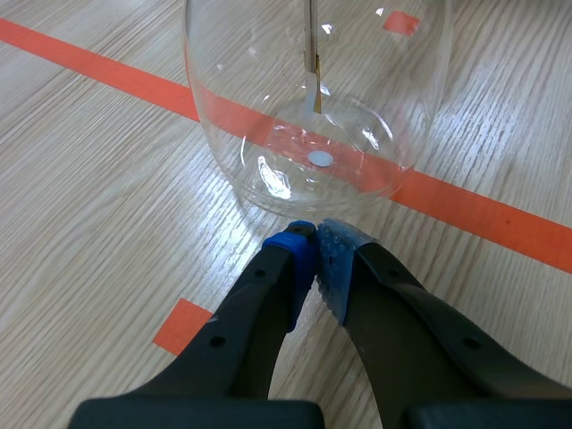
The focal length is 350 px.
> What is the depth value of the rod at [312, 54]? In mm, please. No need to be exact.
Approx. 128 millimeters
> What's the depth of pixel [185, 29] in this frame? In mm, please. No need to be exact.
Approx. 241 millimeters
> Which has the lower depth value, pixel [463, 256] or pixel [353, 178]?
Pixel [463, 256]
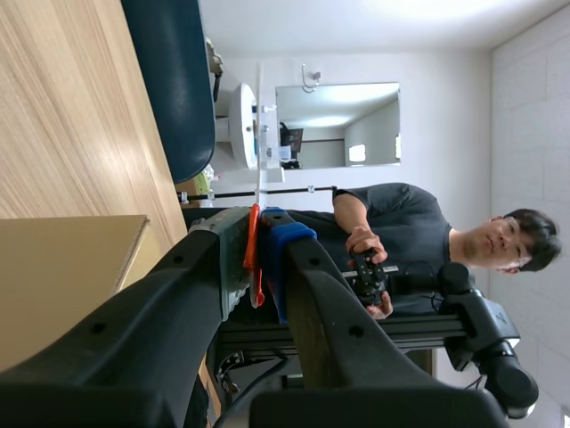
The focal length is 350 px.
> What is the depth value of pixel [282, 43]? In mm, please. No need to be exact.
Approx. 2365 millimeters
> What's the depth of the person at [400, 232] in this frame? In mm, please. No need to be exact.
Approx. 1060 millimeters
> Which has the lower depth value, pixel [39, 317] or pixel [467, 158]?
Pixel [39, 317]
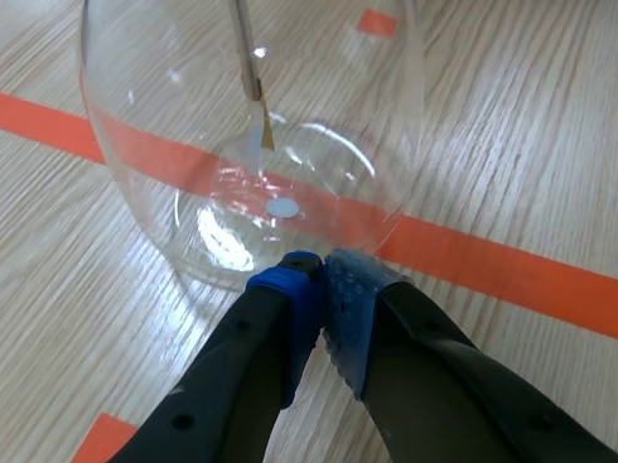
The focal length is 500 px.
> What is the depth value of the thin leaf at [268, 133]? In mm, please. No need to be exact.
Approx. 198 millimeters
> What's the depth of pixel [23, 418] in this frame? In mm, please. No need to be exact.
Approx. 144 millimeters
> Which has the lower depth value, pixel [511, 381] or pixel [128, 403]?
Pixel [511, 381]
